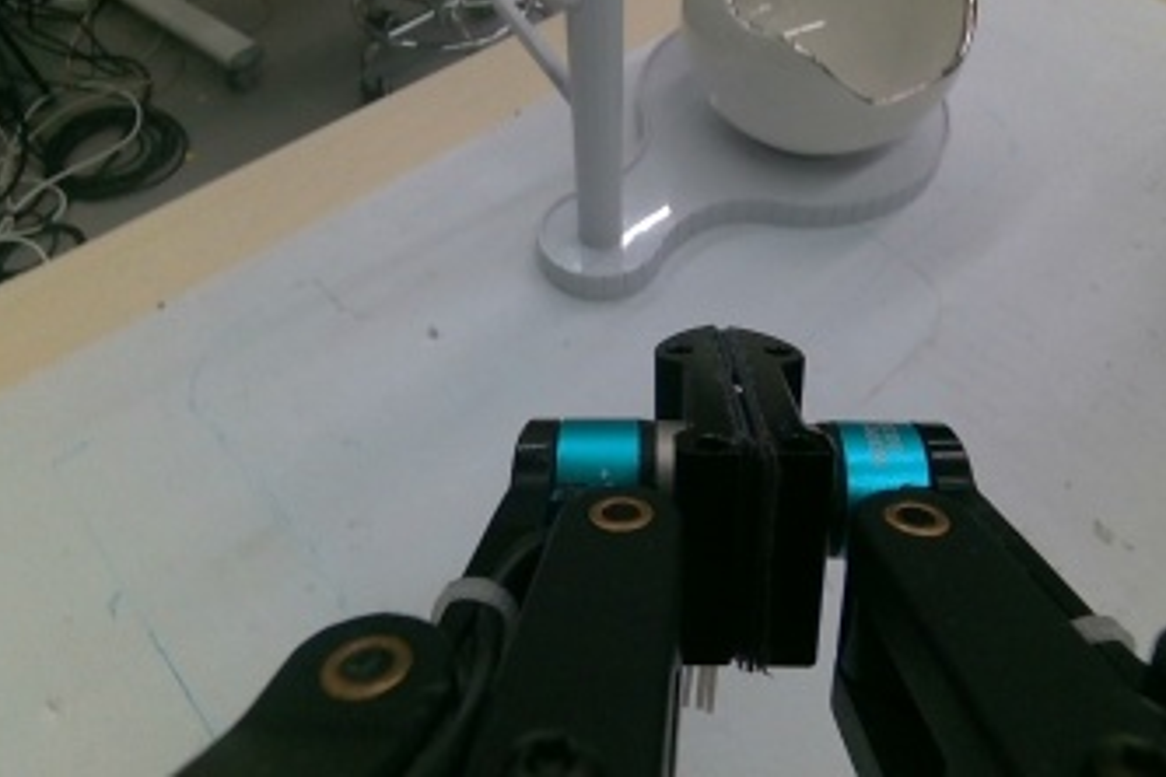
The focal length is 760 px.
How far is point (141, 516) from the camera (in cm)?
28.2
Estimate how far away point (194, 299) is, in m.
0.34
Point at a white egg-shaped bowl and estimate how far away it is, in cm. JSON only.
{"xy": [831, 19], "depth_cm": 39.1}
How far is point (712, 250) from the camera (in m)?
0.37
